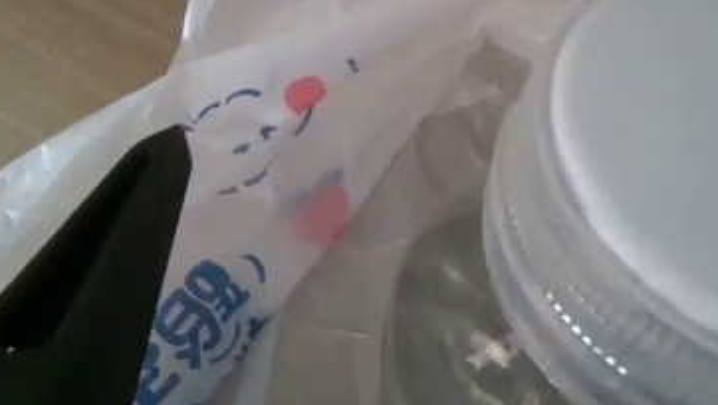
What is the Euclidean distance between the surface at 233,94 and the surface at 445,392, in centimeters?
11.7 centimeters.
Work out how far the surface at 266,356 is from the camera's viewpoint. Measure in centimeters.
22.7 centimeters.
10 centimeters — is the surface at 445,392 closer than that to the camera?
No.
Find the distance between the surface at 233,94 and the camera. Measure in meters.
0.198 meters.
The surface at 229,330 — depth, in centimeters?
22.2 centimeters.
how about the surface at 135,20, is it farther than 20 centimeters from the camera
Yes.
